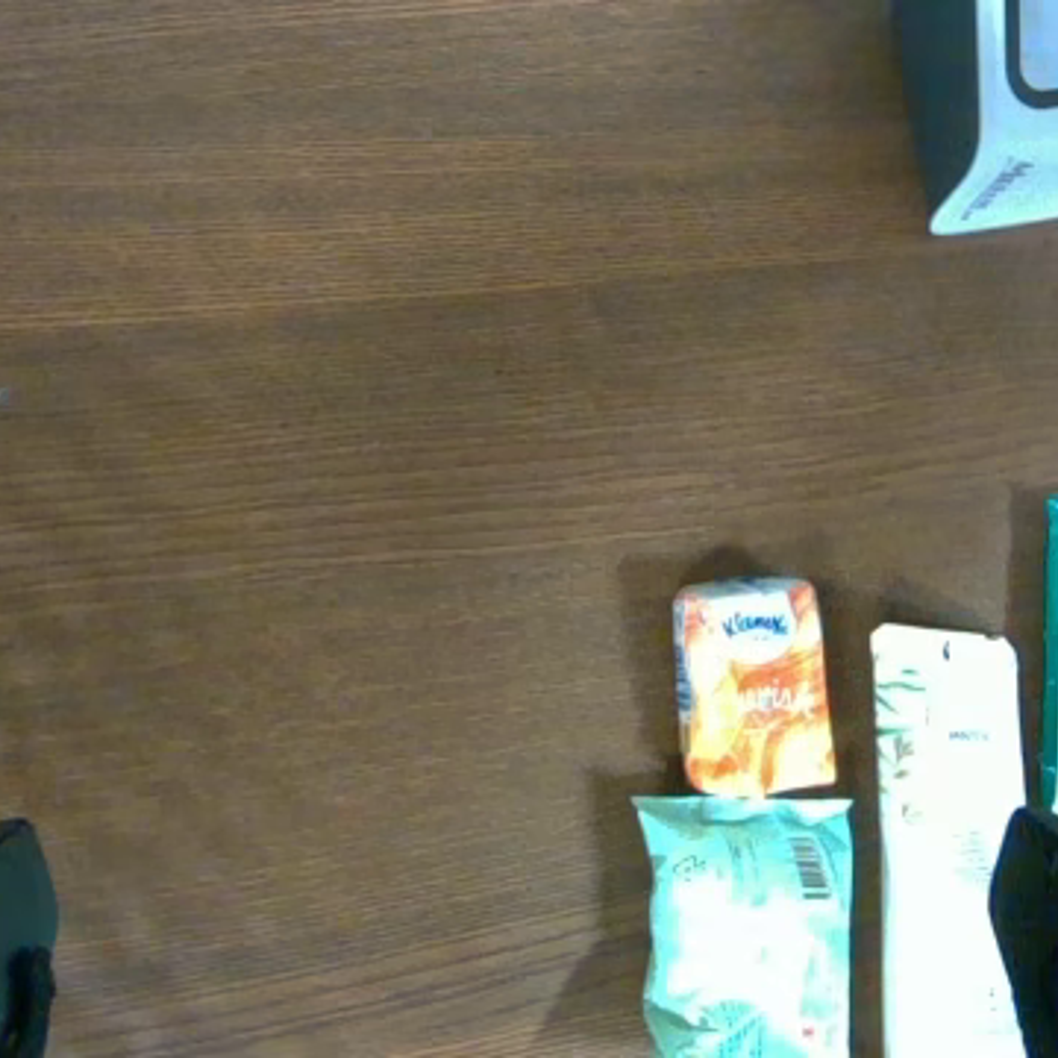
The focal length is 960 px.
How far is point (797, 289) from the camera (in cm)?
40.0
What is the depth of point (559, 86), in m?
0.396
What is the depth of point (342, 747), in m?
0.356
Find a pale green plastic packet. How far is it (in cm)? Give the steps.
Location: (750, 856)
Edge pixels: (653, 927), (847, 927)
Span in pixels = 847 − 653 = 194 px
True span ≈ 7.0 cm
Distance = focal length × true span ÷ span in pixels = 960 × 7.0 ÷ 194 = 34.6 cm
